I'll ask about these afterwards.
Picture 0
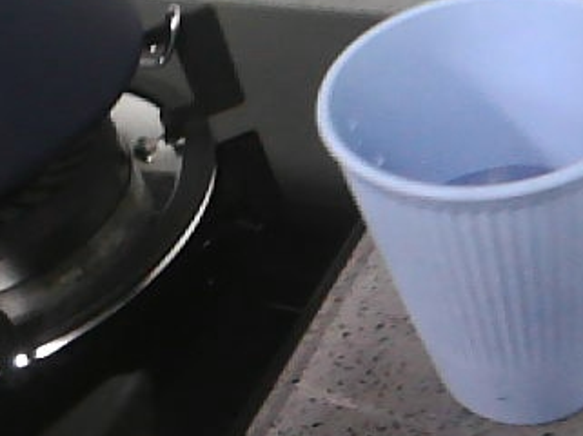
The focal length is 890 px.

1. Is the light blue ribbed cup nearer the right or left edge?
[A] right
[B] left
A
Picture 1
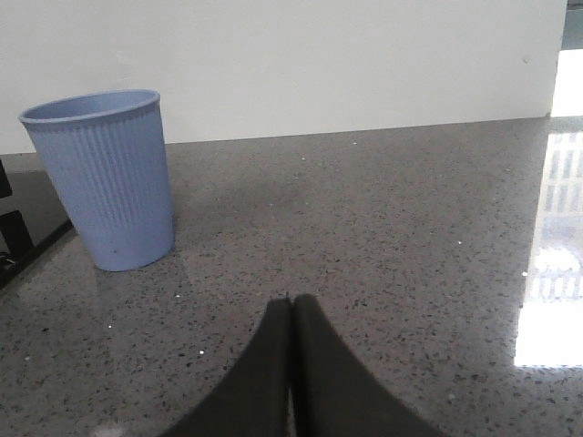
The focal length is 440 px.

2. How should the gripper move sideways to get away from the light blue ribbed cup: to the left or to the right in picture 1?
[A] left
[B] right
B
